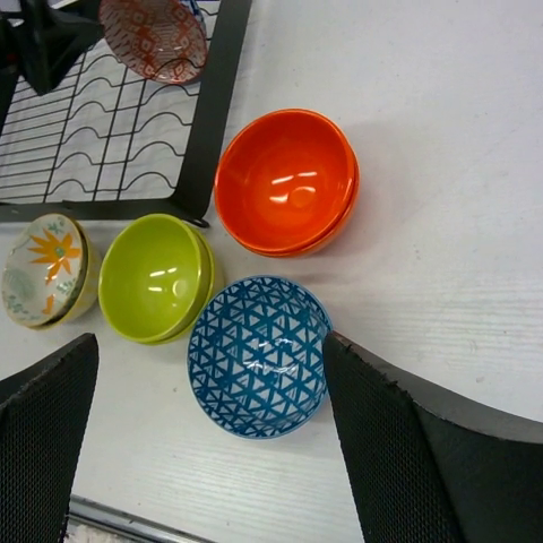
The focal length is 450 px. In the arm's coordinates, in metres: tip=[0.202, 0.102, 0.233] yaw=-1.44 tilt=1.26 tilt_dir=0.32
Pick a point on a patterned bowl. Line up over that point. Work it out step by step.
Patterned bowl: at (43, 276)
Going straight down, the gripper lands at: (366, 385)
Gap right in the picture ≈ -0.336 m
Gap up in the picture ≈ 0.135 m
Picture right, in the arm's axes = (cos(yaw), sin(yaw)) = (cos(-1.44), sin(-1.44)) = (0.130, -0.991)
Picture up, in the arm's axes = (-sin(yaw), cos(yaw)) = (0.991, 0.130)
Move = gap right · picture right + gap up · picture up = -0.336 · (0.130, -0.991) + 0.135 · (0.991, 0.130) = (0.090, 0.351) m
Target = tip + move = (0.202, 0.102) + (0.090, 0.351) = (0.292, 0.453) m
Distance to move = √(0.090² + 0.351²) = 0.362 m
Lined up before the move (within 0.02 m)? 0.362 ≥ 0.02, so no
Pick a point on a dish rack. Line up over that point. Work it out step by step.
Dish rack: at (117, 146)
Going straight down, the gripper lands at: (366, 385)
Gap right in the picture ≈ -0.247 m
Gap up in the picture ≈ 0.283 m
Picture right, in the arm's axes = (cos(yaw), sin(yaw)) = (cos(-1.44), sin(-1.44)) = (0.130, -0.991)
Picture up, in the arm's axes = (-sin(yaw), cos(yaw)) = (0.991, 0.130)
Move = gap right · picture right + gap up · picture up = -0.247 · (0.130, -0.991) + 0.283 · (0.991, 0.130) = (0.248, 0.282) m
Target = tip + move = (0.202, 0.102) + (0.248, 0.282) = (0.450, 0.384) m
Distance to move = √(0.248² + 0.282²) = 0.376 m
Lined up before the move (within 0.02 m)? 0.376 ≥ 0.02, so no
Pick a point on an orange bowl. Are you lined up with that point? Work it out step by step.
Orange bowl: at (287, 170)
Going straight down, the gripper lands at: (366, 385)
Gap right in the picture ≈ -0.035 m
Gap up in the picture ≈ 0.172 m
Picture right, in the arm's axes = (cos(yaw), sin(yaw)) = (cos(-1.44), sin(-1.44)) = (0.130, -0.991)
Picture up, in the arm's axes = (-sin(yaw), cos(yaw)) = (0.991, 0.130)
Move = gap right · picture right + gap up · picture up = -0.035 · (0.130, -0.991) + 0.172 · (0.991, 0.130) = (0.166, 0.057) m
Target = tip + move = (0.202, 0.102) + (0.166, 0.057) = (0.368, 0.159) m
Distance to move = √(0.166² + 0.057²) = 0.176 m
Lined up (within 0.02 m)? 0.176 ≥ 0.02, so no
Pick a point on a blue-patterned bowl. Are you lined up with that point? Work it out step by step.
Blue-patterned bowl: at (257, 379)
Going straight down, the gripper lands at: (366, 385)
Gap right in the picture ≈ -0.081 m
Gap up in the picture ≈ 0.008 m
Picture right, in the arm's axes = (cos(yaw), sin(yaw)) = (cos(-1.44), sin(-1.44)) = (0.130, -0.991)
Picture up, in the arm's axes = (-sin(yaw), cos(yaw)) = (0.991, 0.130)
Move = gap right · picture right + gap up · picture up = -0.081 · (0.130, -0.991) + 0.008 · (0.991, 0.130) = (-0.003, 0.081) m
Target = tip + move = (0.202, 0.102) + (-0.003, 0.081) = (0.199, 0.183) m
Distance to move = √((-0.003)² + 0.081²) = 0.081 m
Lined up (within 0.02 m)? 0.081 ≥ 0.02, so no
